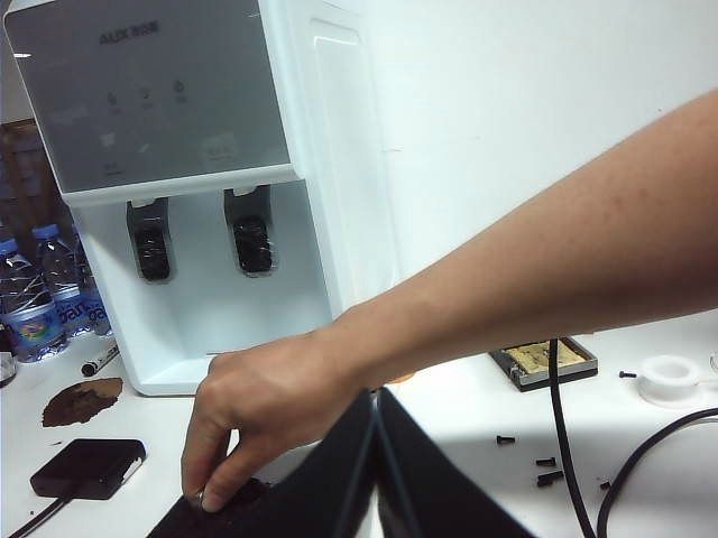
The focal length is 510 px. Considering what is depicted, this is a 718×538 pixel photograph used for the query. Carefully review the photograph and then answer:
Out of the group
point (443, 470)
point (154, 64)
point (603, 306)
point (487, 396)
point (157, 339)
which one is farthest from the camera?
point (157, 339)

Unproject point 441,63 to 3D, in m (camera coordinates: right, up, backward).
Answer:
(0.086, 0.232, -0.582)

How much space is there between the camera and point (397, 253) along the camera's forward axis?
26.25 inches

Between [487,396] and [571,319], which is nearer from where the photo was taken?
[571,319]

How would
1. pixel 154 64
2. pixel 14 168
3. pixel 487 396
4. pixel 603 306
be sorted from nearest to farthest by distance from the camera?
pixel 603 306 → pixel 154 64 → pixel 487 396 → pixel 14 168

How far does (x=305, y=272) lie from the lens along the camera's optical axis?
1.589ft

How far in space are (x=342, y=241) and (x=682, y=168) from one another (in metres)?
0.29

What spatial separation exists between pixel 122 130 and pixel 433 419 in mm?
348

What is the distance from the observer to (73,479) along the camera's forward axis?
0.40 m

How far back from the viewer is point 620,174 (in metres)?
0.22

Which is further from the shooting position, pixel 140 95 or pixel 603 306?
pixel 140 95

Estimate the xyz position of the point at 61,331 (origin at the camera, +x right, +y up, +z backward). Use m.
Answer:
(-0.430, -0.090, -0.724)

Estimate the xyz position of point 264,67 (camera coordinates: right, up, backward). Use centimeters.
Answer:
(-7.3, 14.4, -36.8)

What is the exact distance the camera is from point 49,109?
16.55 inches

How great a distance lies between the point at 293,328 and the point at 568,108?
387 millimetres

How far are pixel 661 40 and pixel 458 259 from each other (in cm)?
43.9

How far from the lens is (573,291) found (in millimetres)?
226

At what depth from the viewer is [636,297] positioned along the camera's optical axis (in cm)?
21.8

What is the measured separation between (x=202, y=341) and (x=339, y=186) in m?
0.24

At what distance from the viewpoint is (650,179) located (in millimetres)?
208

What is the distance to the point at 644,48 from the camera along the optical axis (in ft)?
1.76

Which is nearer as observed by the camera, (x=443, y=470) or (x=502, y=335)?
(x=443, y=470)

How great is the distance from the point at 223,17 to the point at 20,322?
21.41 inches
